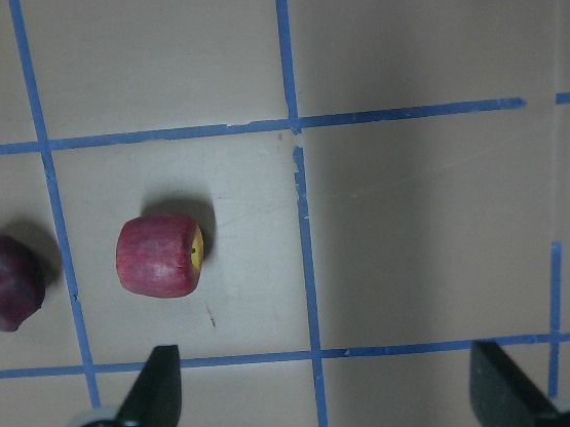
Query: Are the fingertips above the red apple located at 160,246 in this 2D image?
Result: no
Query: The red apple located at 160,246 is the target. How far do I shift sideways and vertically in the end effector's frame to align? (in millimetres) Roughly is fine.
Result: 121 left; 25 down
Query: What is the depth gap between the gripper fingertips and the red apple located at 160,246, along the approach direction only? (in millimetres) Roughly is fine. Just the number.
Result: 245
